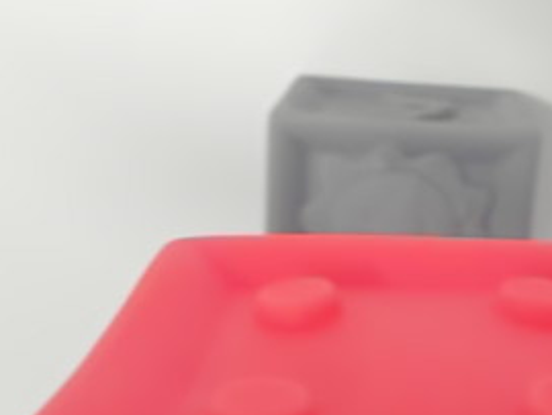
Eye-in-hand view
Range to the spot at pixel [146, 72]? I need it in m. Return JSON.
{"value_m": 0.267}
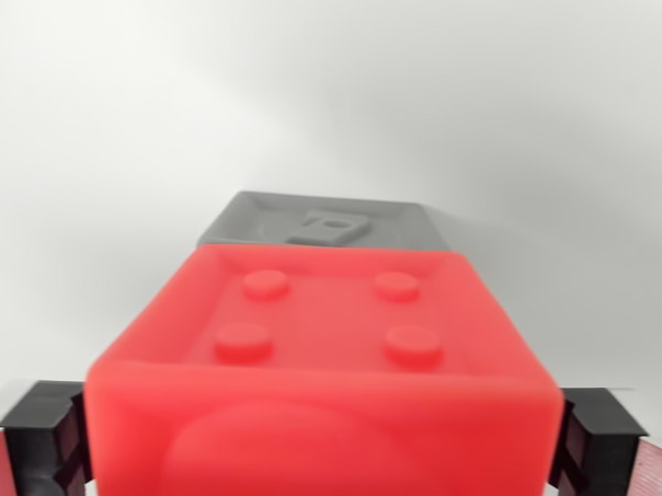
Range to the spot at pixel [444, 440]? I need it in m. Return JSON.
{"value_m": 0.067}
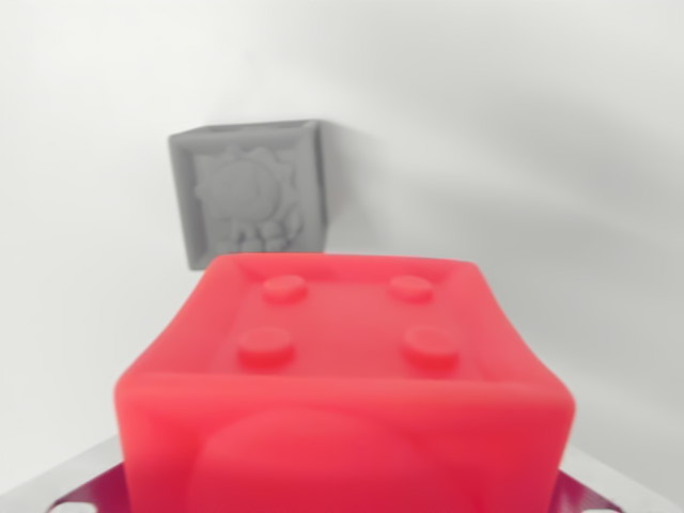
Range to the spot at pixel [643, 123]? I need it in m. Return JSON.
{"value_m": 0.256}
